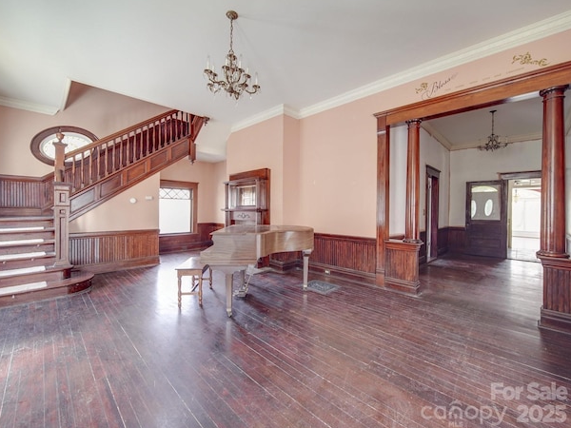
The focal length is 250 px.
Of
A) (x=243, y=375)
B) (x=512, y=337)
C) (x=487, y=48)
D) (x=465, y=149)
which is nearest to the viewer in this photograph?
(x=243, y=375)

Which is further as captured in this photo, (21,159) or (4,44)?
(21,159)

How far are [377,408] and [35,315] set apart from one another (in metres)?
3.89

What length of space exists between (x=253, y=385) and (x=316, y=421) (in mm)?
535

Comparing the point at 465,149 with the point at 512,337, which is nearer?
the point at 512,337

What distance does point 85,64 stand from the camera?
3604 mm

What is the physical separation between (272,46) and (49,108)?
5.22 meters

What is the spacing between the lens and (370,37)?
117 inches

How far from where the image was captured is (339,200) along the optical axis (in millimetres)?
4699

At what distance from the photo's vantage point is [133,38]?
303 centimetres

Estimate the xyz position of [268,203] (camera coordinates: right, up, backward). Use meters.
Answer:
(-0.35, 0.24, -5.23)

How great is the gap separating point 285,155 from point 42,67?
4058 millimetres

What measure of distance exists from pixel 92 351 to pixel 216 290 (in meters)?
1.81

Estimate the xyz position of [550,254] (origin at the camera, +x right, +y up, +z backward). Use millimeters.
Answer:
(2937, -444, -2755)

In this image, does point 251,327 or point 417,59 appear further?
point 417,59

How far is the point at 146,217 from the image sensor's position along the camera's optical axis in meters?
5.60

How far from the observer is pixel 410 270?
3.81 m

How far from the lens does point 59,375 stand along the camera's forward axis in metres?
1.95

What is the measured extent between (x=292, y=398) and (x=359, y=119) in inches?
164

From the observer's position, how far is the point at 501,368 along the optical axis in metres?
2.06

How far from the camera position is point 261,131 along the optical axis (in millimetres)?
5463

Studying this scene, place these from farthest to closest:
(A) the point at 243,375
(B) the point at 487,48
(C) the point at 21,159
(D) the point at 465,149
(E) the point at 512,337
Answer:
(D) the point at 465,149 → (C) the point at 21,159 → (B) the point at 487,48 → (E) the point at 512,337 → (A) the point at 243,375

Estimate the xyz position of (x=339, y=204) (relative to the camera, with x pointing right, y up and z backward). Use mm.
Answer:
(1025, 180, -4709)
